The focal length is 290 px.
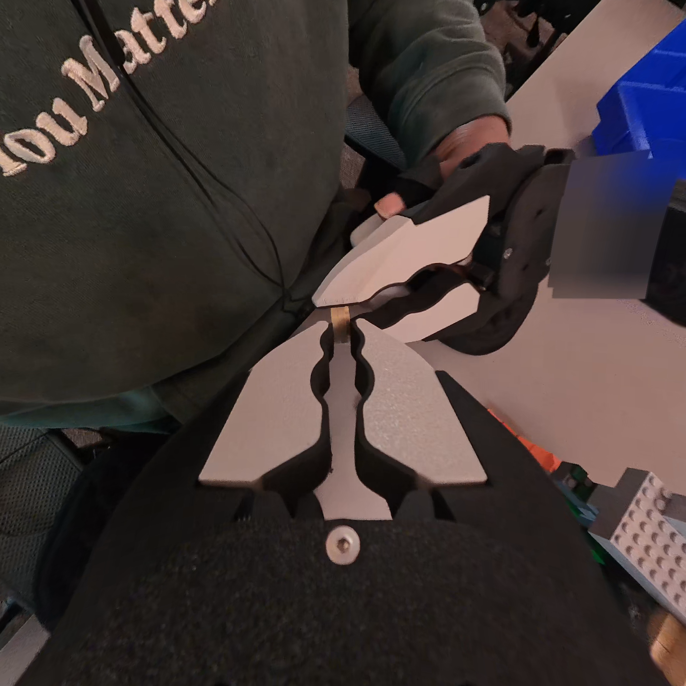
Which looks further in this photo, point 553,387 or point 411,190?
point 553,387

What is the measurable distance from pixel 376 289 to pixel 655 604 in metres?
0.244

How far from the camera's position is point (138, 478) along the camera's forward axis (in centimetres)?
6.4

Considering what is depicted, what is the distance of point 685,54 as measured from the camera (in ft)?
0.912

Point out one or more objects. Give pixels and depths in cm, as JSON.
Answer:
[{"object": "worktop", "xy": [556, 371], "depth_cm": 27.5}, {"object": "blue bin", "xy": [646, 100], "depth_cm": 31.7}]

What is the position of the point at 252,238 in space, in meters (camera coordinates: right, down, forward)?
(-0.060, -0.070, 0.193)

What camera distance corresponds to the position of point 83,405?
214 millimetres

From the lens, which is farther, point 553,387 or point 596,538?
point 553,387

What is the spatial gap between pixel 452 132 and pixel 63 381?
0.292 meters

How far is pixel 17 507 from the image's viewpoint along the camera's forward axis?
0.238 meters

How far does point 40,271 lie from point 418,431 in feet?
0.545

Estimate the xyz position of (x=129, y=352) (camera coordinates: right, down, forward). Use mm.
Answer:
(-128, 6, 172)

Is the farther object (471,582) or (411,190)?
(411,190)

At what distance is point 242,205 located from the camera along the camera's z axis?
7.08 inches

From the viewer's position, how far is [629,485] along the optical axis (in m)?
0.165

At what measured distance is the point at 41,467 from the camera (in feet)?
0.813

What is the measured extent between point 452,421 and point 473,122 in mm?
226

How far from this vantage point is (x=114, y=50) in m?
0.110
